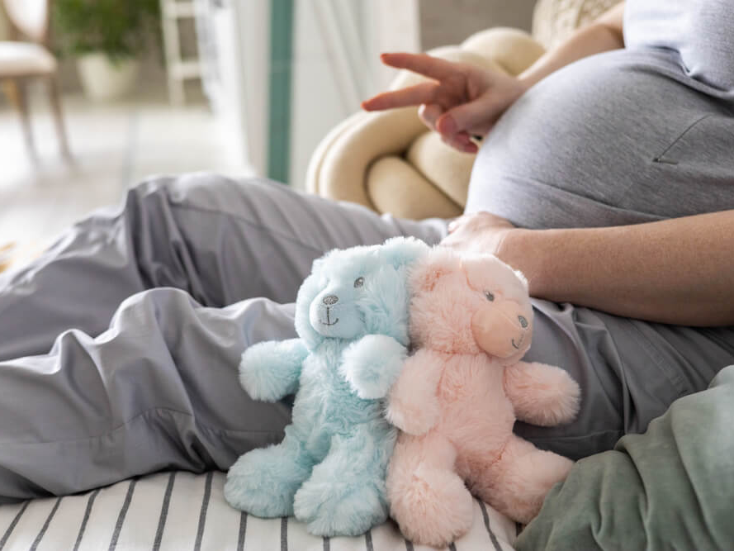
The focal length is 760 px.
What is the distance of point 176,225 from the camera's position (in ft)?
2.88

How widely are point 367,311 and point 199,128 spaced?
362cm

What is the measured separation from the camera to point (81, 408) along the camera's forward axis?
0.65 m

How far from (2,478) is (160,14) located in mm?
4885

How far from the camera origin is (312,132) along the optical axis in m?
2.25

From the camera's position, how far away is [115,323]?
69 centimetres

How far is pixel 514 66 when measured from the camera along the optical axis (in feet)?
4.70

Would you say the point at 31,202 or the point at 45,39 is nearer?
the point at 31,202

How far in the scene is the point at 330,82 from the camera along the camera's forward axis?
87.4 inches

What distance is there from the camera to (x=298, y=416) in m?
0.64

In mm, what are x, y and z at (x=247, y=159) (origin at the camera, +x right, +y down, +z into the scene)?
(-398, -387, 2525)

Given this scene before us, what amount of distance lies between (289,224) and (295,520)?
0.37 meters

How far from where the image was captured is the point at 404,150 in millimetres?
1430

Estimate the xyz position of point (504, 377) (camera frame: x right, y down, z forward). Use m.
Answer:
(0.12, 0.09, 0.65)

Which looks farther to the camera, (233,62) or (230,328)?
(233,62)

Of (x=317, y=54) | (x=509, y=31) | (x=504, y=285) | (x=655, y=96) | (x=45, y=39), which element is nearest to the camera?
(x=504, y=285)

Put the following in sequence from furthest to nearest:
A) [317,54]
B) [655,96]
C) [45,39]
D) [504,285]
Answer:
[45,39] > [317,54] > [655,96] > [504,285]

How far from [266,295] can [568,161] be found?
0.37 m

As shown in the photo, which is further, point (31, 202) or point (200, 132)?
point (200, 132)

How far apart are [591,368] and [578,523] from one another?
17 cm

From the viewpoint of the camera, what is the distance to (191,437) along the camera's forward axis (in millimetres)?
670

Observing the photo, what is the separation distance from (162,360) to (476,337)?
0.27 m

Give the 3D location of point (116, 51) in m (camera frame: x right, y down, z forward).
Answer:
(-1.62, -1.44, 4.91)
